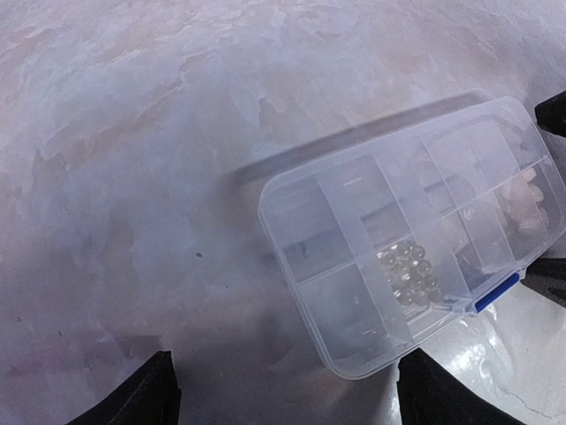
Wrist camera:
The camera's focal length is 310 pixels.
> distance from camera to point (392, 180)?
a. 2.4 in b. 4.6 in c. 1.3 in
b. 4.6 in
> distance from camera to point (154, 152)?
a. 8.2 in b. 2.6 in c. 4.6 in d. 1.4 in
c. 4.6 in
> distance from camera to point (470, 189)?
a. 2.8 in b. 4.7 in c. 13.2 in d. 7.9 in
b. 4.7 in
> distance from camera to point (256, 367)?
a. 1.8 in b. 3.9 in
b. 3.9 in
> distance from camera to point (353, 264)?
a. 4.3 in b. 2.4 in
a. 4.3 in
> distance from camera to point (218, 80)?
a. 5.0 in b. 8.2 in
a. 5.0 in
